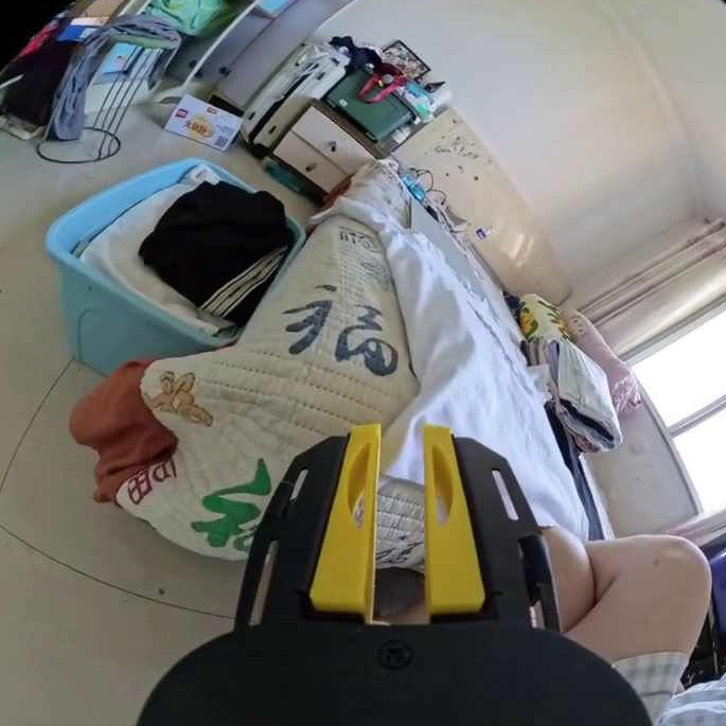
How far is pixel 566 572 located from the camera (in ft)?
0.783

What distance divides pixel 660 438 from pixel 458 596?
221.0cm

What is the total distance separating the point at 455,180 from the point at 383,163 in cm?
74.8

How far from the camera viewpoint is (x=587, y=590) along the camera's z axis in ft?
0.720

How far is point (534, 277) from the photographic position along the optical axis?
2352 mm

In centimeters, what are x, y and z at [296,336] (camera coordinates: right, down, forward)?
(-4.6, -1.9, 20.4)

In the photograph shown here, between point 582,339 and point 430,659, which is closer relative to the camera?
point 430,659

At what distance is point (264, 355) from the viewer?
0.625 ft

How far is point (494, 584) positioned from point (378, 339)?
19.8 cm

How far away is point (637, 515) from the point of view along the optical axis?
1.076 m

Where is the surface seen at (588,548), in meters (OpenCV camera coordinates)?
(0.312, 0.246, 0.278)

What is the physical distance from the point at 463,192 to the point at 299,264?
216.5cm

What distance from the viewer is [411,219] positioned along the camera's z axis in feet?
2.731

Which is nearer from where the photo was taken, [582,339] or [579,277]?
[582,339]

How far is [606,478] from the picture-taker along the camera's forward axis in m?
1.356

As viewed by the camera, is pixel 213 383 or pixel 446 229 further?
pixel 446 229

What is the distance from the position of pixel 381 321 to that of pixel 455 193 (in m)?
2.208

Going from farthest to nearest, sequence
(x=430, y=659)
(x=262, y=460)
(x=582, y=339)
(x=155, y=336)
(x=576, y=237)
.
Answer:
(x=576, y=237) > (x=582, y=339) > (x=155, y=336) > (x=262, y=460) > (x=430, y=659)

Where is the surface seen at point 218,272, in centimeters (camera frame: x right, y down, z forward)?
(-24.6, -16.0, 47.9)

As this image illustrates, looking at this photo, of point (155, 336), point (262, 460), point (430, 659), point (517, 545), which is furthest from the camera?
point (155, 336)

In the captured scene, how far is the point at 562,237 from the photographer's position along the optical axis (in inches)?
82.83

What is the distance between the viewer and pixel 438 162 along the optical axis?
184.5 centimetres

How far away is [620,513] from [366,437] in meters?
2.008
